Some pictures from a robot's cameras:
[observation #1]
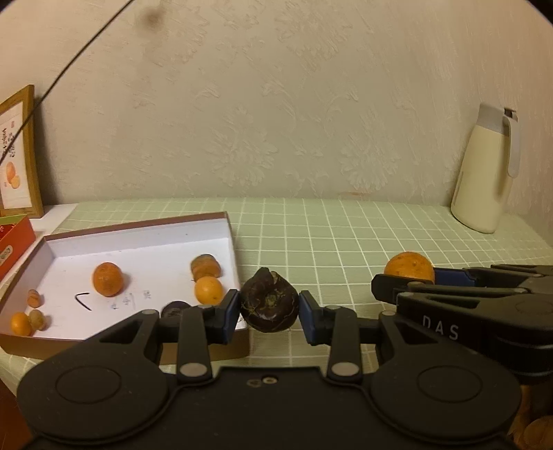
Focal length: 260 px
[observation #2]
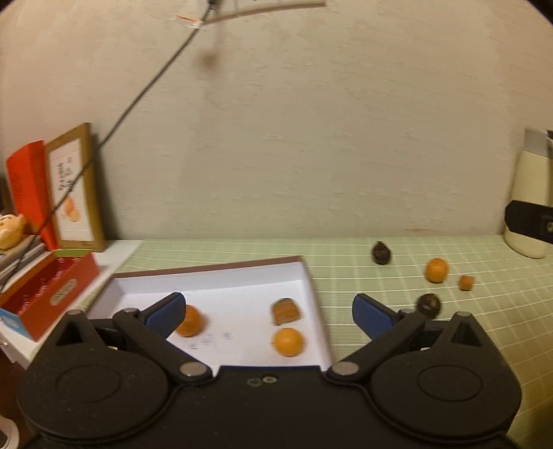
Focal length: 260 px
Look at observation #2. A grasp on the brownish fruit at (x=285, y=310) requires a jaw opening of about 4 centimetres.
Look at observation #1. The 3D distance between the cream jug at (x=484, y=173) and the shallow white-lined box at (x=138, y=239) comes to 64 centimetres.
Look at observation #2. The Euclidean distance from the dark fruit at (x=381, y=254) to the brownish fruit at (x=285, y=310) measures 21 centimetres.
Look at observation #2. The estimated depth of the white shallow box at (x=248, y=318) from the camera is 33 centimetres.
